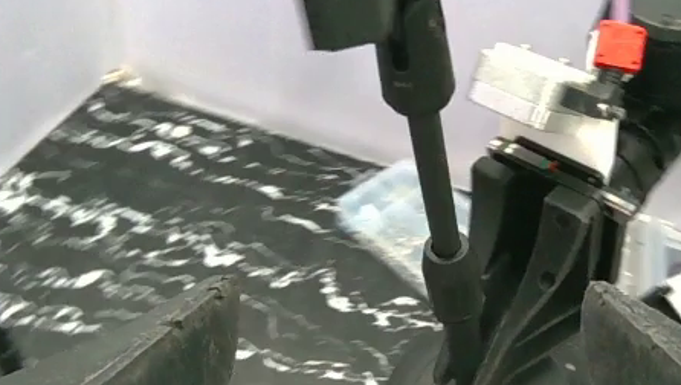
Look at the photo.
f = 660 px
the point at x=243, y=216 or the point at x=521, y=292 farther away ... The point at x=243, y=216
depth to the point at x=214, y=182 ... 0.872 m
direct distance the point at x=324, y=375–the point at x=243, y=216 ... 0.242 m
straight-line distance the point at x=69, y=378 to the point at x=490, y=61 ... 0.224 m
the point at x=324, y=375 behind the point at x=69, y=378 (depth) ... 0.595 m
